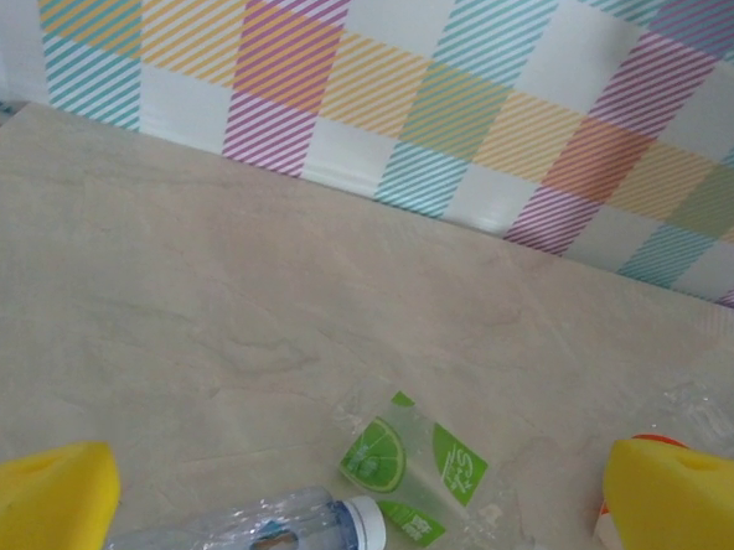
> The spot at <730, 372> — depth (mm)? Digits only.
564
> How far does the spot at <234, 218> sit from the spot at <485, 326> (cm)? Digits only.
26.4
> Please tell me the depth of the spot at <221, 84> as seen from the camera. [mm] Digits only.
477
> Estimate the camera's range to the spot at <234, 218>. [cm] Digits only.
46.6
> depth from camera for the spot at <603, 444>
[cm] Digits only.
42.1
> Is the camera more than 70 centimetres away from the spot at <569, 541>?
No.
